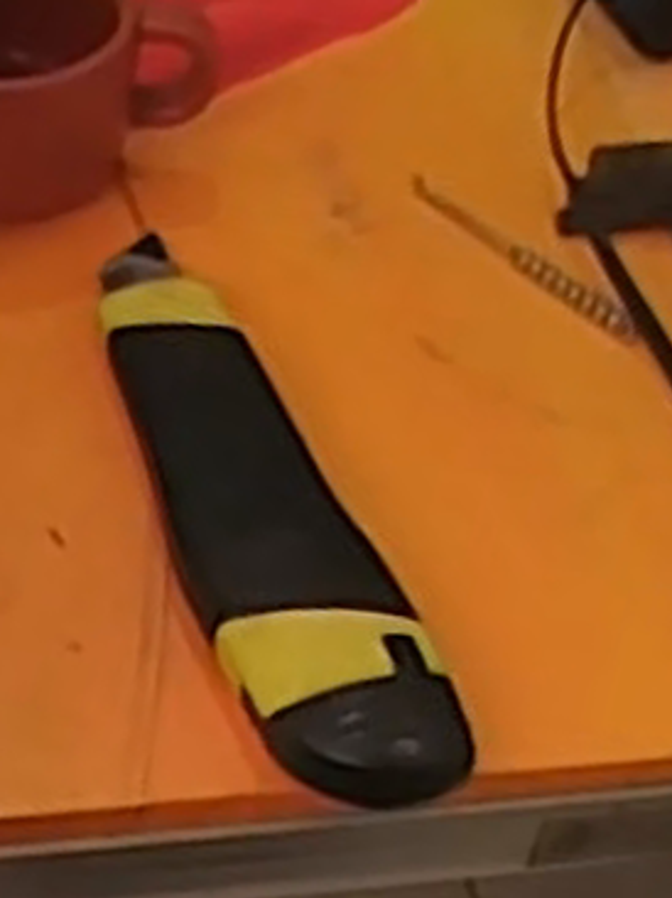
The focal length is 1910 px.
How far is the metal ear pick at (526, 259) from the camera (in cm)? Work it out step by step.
Opposite edges: (411, 179), (640, 336)
Real span across the line of sight: about 6.7 cm
Span in pixels = sqrt((640 - 411)^2 + (336 - 179)^2) = 278 px
Depth = focal length * real span / span in pixels = 1910 * 6.7 / 278 = 46.0 cm
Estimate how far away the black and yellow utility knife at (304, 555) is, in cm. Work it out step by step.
Opposite edges: (112, 258), (413, 805)
Real span across the line of sight: about 13.2 cm
Span in pixels = sqrt((413 - 112)^2 + (805 - 258)^2) = 624 px
Depth = focal length * real span / span in pixels = 1910 * 13.2 / 624 = 40.4 cm
